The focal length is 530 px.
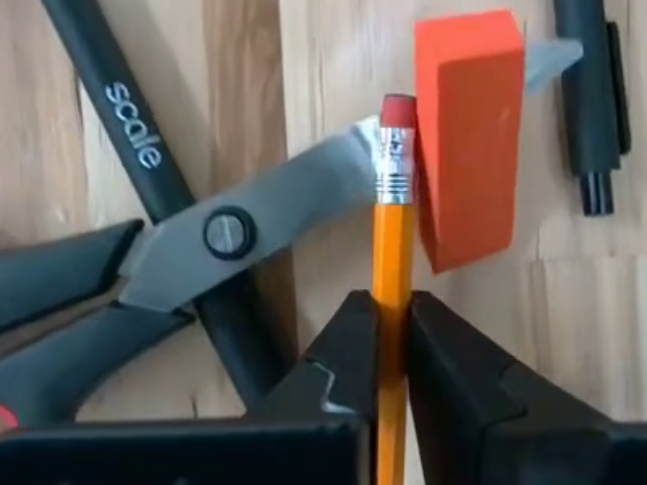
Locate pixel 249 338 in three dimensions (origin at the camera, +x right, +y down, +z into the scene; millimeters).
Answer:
(-15, 20, 113)

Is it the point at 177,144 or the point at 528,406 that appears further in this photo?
the point at 177,144

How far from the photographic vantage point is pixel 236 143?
11.7cm

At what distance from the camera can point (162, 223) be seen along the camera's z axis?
0.106 m

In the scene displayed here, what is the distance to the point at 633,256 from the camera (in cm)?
11.7

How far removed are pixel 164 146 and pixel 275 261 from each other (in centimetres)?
3.4

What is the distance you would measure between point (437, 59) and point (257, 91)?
0.151ft

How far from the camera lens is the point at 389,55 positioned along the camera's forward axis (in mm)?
115

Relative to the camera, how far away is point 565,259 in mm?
117

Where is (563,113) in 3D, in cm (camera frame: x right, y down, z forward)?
(5.5, -2.9, 11.5)

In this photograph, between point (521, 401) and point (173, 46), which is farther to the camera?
point (173, 46)

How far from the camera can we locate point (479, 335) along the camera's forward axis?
81 mm

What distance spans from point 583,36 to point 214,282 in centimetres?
9.2

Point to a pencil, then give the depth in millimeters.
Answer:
(390, 280), 96 millimeters

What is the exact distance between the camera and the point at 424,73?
8.8 centimetres

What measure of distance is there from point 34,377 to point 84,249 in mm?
27

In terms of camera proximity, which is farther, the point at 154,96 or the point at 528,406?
the point at 154,96

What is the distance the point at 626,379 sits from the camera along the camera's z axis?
119mm
